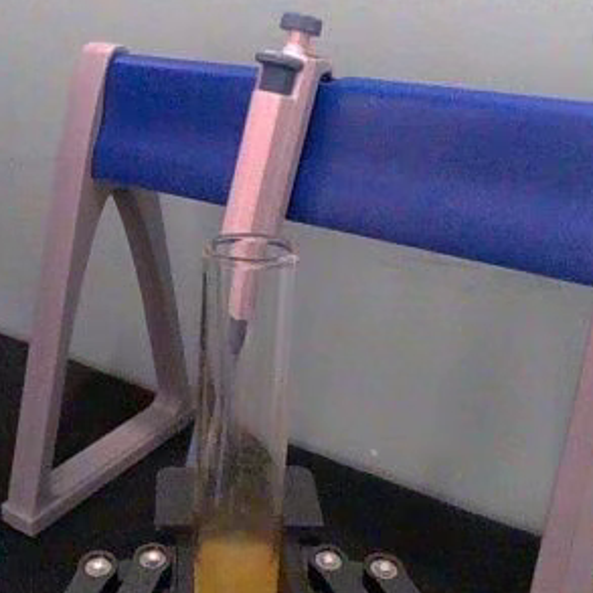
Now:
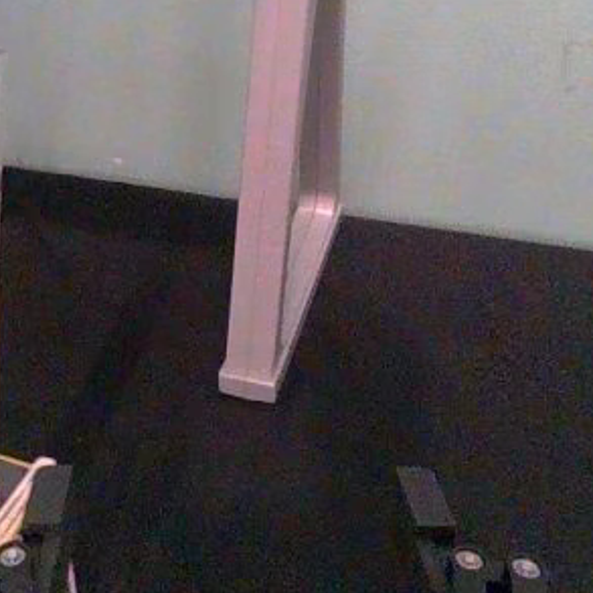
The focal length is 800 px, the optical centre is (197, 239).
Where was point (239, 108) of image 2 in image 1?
[511, 431]
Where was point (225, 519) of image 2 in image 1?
out of view
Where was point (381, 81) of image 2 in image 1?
out of view
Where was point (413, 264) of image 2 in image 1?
out of view
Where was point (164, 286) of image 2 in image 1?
out of view
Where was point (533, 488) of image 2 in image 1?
out of view
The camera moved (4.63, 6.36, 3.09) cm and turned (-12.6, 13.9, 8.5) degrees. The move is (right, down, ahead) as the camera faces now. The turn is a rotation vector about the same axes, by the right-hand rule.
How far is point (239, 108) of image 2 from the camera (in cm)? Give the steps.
Match in image 1: (511, 431)
Lens distortion: small
Without the rotation = (511, 431) rotated by (12.6, -13.9, -8.5) degrees = (308, 215)
Shift in y = 215 - 108 = 107 px
Pixels from centre = 215 - 239 = -24 px
Depth = (focal length × move down - pixels from centre × move ahead) / shift = (800 × 6.36 - (-24) × 3.09) / 107 = (5088 - (-74.16)) / 107 = 5162.16 / 107 = 48.2 cm
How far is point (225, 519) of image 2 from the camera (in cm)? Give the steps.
Match in image 1: out of view, so can't triangulate
Depth by eye ≈ 29.1 cm
